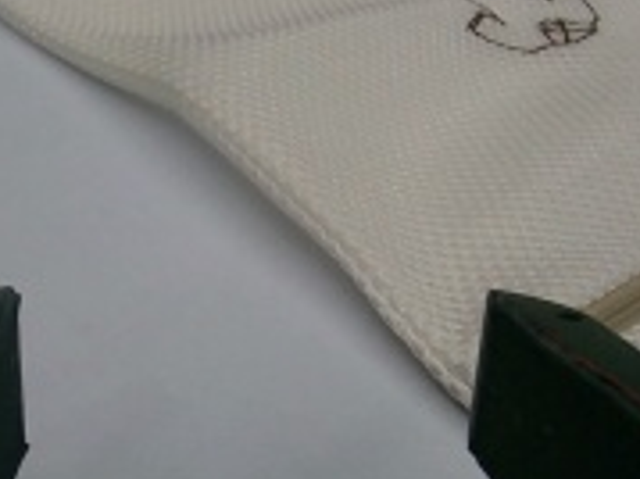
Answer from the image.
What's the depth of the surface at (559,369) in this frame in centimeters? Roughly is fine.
9 cm
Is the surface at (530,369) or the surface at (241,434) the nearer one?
the surface at (530,369)
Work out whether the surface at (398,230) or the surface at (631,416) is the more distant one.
the surface at (398,230)
